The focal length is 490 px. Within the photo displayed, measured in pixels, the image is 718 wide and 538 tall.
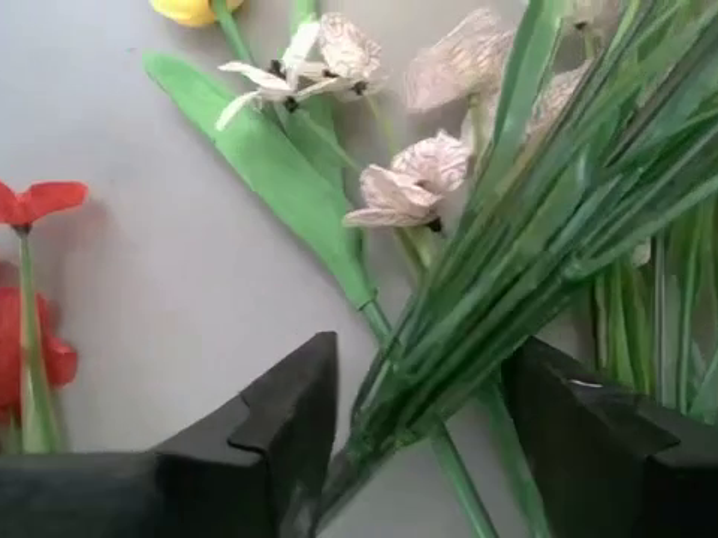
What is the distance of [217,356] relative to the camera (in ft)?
0.455

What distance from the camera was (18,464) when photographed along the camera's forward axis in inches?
1.41

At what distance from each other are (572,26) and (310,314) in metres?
0.099

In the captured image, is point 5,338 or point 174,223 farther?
point 174,223

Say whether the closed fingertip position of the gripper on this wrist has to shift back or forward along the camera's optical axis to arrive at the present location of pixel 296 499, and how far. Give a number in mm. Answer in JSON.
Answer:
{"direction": "back", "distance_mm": 37}

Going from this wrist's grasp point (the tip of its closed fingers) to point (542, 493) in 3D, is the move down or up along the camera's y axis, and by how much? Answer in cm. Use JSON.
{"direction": "down", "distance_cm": 2.1}

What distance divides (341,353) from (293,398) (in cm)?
5.8

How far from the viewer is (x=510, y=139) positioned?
4.07 inches

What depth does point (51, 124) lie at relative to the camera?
0.177m

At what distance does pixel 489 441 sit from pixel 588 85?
81mm

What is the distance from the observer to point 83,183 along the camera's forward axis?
166 millimetres

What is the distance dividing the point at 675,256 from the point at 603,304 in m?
0.019

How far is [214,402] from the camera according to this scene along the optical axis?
135mm

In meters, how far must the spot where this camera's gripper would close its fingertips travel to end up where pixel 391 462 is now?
0.029

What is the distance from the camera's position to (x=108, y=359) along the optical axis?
0.478 feet

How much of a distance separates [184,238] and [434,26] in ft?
0.325

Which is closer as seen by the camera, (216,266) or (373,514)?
(373,514)

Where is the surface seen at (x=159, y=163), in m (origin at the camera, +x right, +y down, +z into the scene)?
(-0.066, -0.035, 0.162)

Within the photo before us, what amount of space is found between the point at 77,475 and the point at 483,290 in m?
0.077

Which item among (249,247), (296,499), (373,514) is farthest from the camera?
(249,247)

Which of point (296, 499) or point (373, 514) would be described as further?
point (373, 514)

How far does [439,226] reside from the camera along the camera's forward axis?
114 millimetres

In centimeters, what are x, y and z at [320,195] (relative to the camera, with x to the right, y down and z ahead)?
(-1.0, -1.9, 12.8)

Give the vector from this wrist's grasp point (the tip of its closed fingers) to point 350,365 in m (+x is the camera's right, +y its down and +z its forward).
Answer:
(-0.016, 0.006, 0.019)

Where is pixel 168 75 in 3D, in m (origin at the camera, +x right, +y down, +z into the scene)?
(-0.058, -0.059, 0.150)

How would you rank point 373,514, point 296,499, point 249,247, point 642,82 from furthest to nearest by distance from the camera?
1. point 249,247
2. point 373,514
3. point 642,82
4. point 296,499

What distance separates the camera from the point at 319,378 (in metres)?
0.081
